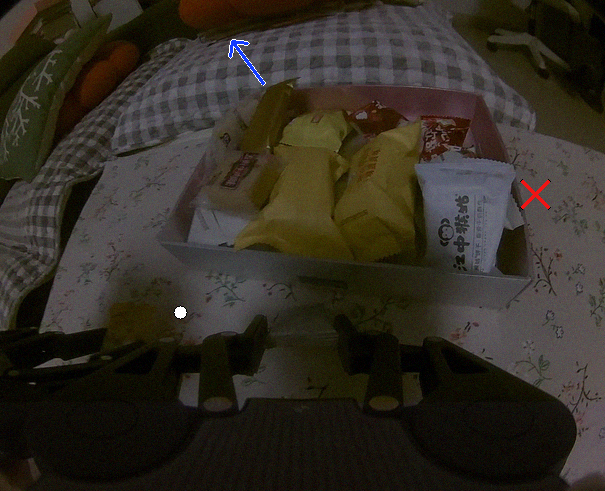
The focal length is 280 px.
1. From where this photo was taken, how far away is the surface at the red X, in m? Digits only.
0.182
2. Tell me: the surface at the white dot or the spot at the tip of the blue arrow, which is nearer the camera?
surface at the white dot
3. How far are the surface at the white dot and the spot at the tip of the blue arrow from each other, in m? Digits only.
0.389
